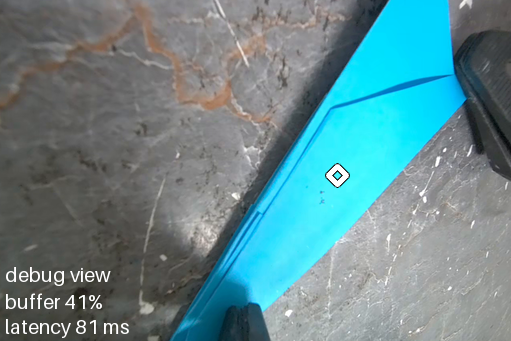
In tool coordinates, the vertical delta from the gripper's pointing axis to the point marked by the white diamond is 0.040 meters up.
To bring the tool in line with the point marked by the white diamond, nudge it right.
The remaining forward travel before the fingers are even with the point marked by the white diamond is 0.030 meters.
